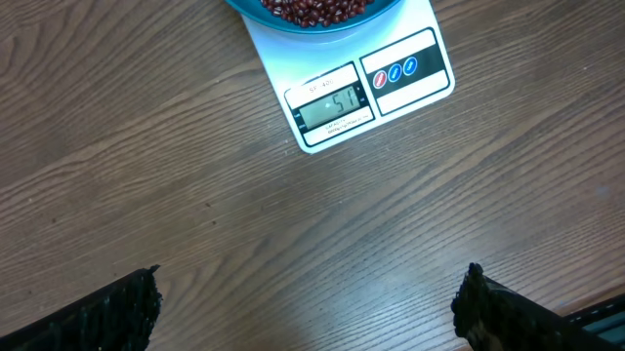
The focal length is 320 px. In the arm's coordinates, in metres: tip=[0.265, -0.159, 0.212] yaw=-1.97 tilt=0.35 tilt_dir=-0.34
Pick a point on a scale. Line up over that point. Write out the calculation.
Scale: pixel (354, 76)
Where the gripper would land: (318, 187)
Gap right in the image ≈ 0.032 m
Gap up in the image ≈ 0.102 m
Image right, in the arm's axes = (cos(yaw), sin(yaw)) = (cos(-1.97), sin(-1.97)) = (-0.389, -0.921)
Image up, in the arm's axes = (-sin(yaw), cos(yaw)) = (0.921, -0.389)
Move = gap right · image right + gap up · image up = 0.032 · (-0.389, -0.921) + 0.102 · (0.921, -0.389) = (0.081, -0.069) m
Goal = tip + move = (0.265, -0.159) + (0.081, -0.069) = (0.346, -0.228) m
Length of the move = √(0.081² + (-0.069)²) = 0.106 m
Lined up already (within 0.02 m)? 0.106 ≥ 0.02, so no
